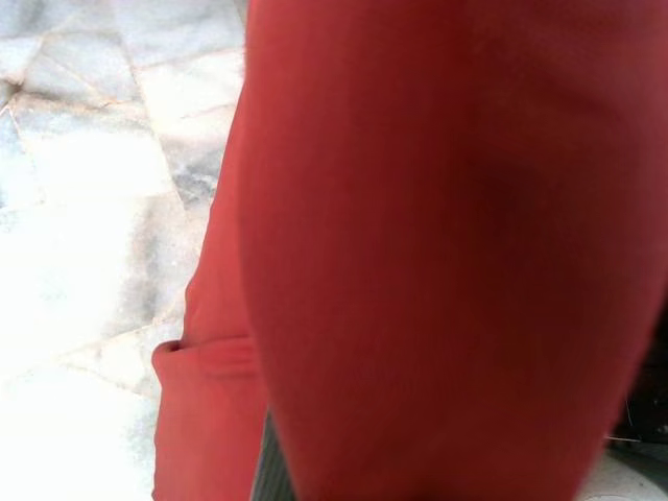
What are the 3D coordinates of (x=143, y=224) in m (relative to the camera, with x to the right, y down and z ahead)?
(-0.365, -0.046, 0.808)

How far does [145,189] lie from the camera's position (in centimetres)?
83.1

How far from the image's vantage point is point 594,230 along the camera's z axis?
0.065 m

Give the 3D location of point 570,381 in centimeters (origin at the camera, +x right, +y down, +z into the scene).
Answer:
(3.7, 2.1, 6.7)

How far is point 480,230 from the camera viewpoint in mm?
64

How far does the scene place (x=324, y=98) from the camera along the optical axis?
3.00 inches

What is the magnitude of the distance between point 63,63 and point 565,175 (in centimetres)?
105.9

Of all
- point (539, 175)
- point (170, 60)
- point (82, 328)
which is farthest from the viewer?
point (170, 60)

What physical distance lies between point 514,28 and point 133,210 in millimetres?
856

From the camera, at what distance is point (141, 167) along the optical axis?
84.3 centimetres

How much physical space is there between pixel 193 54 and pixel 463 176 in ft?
3.436

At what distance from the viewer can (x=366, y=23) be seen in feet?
0.233

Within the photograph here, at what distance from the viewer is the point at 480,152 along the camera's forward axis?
2.53 inches

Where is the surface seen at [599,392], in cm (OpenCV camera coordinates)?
(4.2, 2.3, 6.8)

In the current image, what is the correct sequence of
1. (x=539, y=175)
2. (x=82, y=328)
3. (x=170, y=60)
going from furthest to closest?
(x=170, y=60), (x=82, y=328), (x=539, y=175)

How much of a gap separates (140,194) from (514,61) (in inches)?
34.10

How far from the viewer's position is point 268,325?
7.7 centimetres

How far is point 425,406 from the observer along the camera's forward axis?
0.065 metres

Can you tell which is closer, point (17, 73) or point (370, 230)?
point (370, 230)

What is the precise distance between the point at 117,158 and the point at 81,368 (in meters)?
0.397

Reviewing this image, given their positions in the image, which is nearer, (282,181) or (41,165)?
(282,181)

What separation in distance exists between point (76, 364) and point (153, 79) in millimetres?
591
